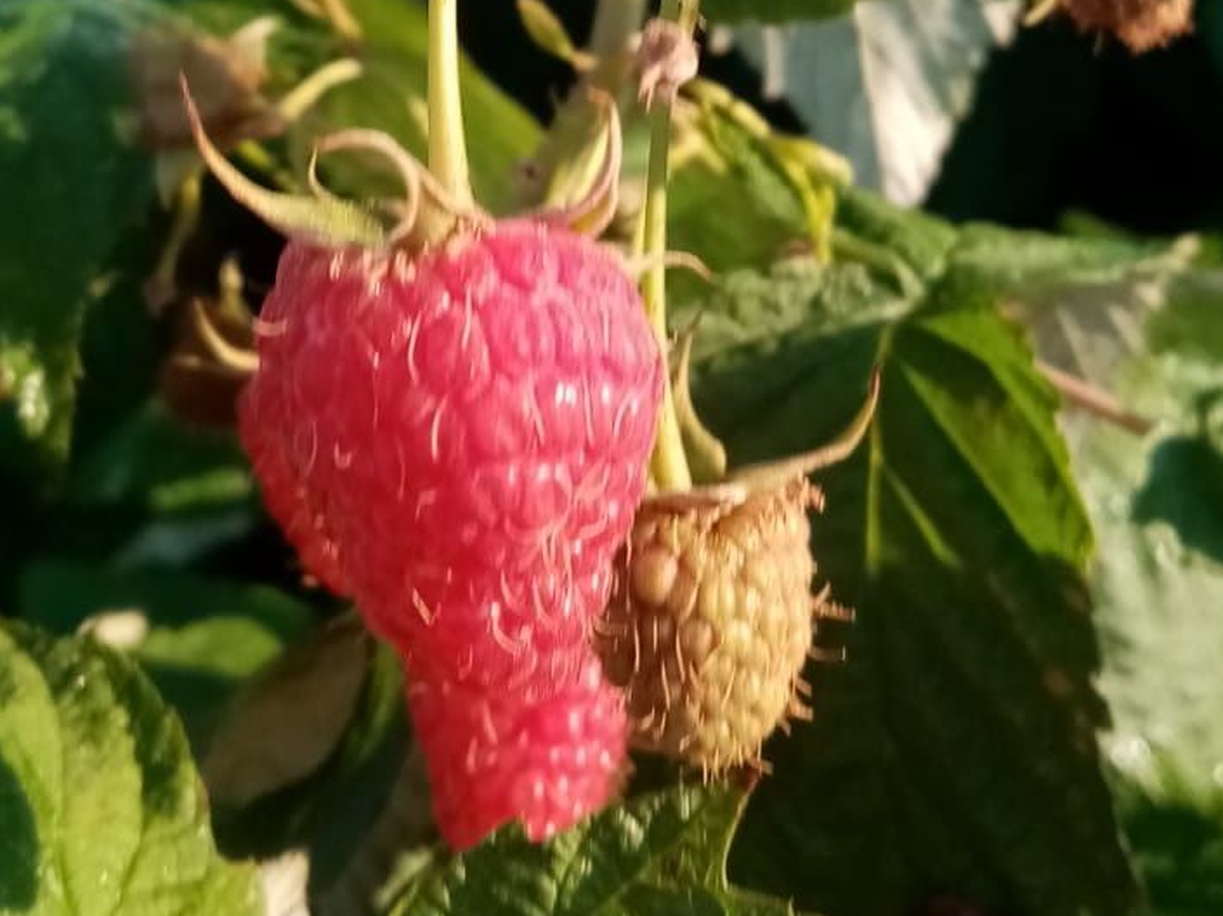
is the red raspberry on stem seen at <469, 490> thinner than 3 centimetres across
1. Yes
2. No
1
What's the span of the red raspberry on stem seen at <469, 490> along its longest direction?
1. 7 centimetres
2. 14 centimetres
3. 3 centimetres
3
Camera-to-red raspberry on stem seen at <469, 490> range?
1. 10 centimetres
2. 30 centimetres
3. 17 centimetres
3
